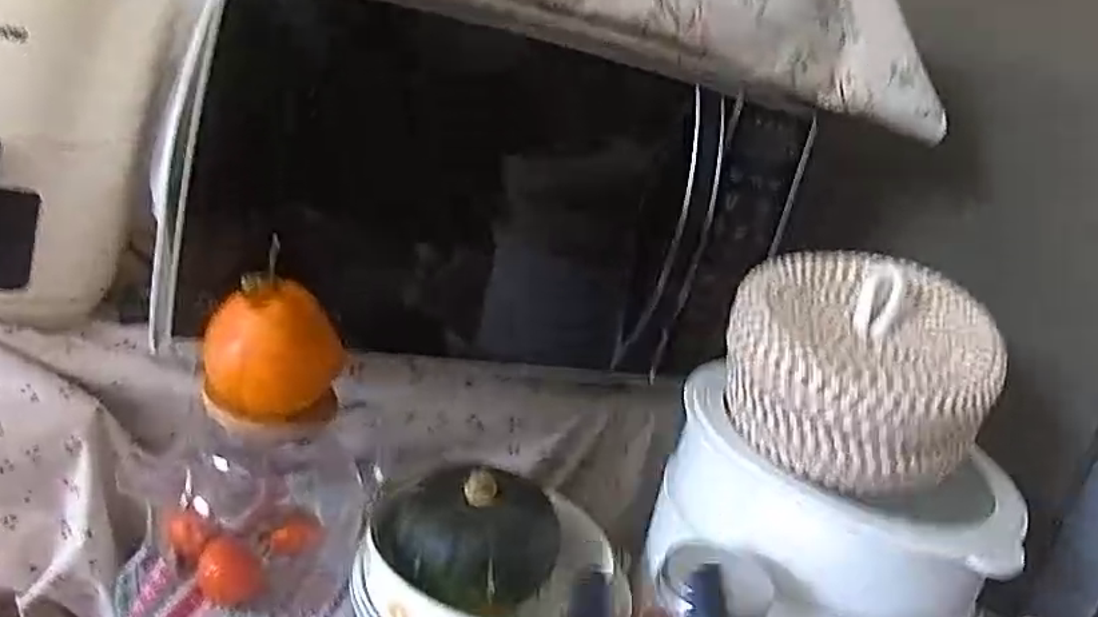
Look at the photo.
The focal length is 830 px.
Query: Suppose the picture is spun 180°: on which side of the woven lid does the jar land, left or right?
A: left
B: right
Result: B
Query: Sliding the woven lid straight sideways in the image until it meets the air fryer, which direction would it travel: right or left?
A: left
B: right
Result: A
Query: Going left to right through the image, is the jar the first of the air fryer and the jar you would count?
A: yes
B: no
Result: B
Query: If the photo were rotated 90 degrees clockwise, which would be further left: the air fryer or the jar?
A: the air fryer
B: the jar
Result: B
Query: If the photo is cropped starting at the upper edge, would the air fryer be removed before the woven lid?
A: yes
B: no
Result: A
